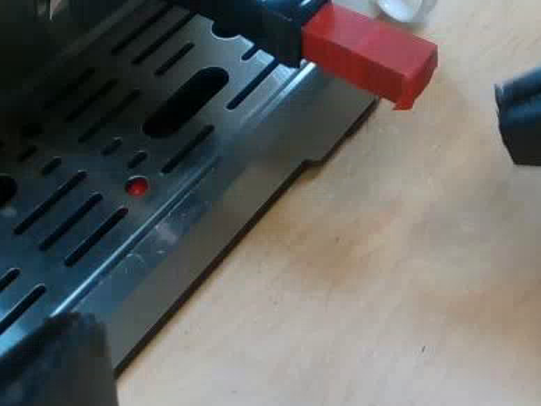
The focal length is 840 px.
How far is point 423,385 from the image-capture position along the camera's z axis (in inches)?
15.02

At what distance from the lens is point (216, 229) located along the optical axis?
15.72 inches

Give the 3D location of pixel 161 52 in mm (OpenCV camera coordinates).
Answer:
(-58, -80, 452)

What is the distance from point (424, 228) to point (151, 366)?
0.500 feet

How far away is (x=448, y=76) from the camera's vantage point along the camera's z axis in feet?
1.659

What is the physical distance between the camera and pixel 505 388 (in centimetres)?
37.6

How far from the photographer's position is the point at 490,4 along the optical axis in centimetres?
54.4

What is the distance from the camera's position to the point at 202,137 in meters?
0.412

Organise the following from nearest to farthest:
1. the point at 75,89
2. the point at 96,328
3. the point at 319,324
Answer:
the point at 96,328, the point at 319,324, the point at 75,89

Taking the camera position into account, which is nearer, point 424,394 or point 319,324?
point 424,394

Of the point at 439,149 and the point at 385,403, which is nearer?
the point at 385,403

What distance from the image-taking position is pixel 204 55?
1.469 feet

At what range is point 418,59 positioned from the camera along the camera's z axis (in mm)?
285

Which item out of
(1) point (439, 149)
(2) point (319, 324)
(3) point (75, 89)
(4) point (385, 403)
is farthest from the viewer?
(1) point (439, 149)

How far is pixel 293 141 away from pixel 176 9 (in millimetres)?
112

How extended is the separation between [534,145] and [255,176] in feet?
0.570

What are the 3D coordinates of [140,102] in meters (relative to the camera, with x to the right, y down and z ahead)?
(-0.065, -0.050, 0.430)

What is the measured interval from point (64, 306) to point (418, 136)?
221 mm

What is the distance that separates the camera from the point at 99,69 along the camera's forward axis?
1.469 feet

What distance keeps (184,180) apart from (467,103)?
0.188m

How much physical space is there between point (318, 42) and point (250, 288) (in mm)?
162

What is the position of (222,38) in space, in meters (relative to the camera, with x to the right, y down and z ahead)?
(-0.026, -0.090, 0.464)

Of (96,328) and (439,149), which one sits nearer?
(96,328)
